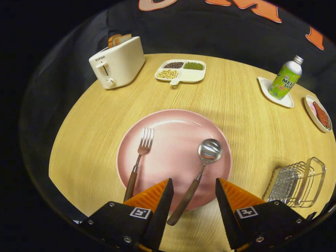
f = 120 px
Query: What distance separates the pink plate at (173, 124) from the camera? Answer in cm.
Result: The pink plate at (173, 124) sits about 25.4 cm away.
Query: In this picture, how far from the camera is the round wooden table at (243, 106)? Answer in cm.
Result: Its depth is about 26.8 cm.
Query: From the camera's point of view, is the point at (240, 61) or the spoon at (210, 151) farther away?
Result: I'd go with the point at (240, 61).
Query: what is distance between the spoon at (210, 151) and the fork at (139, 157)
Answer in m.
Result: Close to 0.130 m.
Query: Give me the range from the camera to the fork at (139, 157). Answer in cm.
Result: That's 21.5 cm.
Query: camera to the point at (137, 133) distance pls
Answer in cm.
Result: The depth is 24.2 cm.
